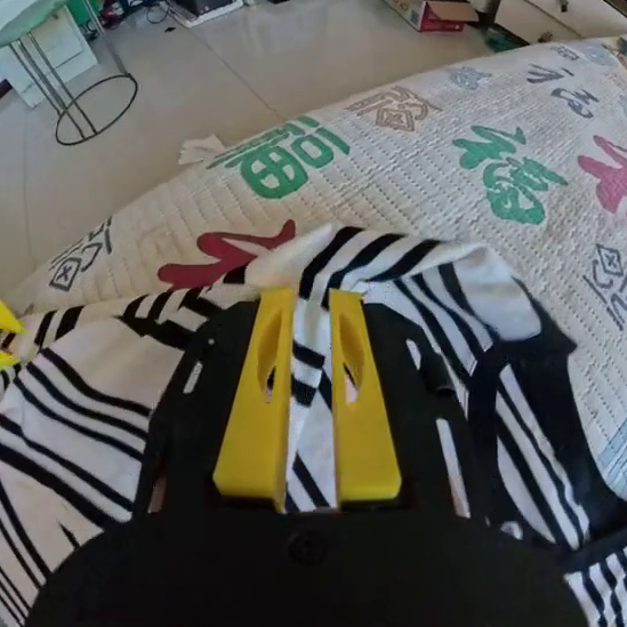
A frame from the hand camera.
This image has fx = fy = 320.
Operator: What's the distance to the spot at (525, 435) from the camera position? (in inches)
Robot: 6.5
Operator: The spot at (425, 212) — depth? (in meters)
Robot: 0.226
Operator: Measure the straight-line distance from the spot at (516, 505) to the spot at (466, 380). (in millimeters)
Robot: 86
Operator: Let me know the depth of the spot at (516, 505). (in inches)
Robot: 6.0
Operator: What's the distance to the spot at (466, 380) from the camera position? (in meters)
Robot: 0.183
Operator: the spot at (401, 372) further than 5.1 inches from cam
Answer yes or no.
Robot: No.
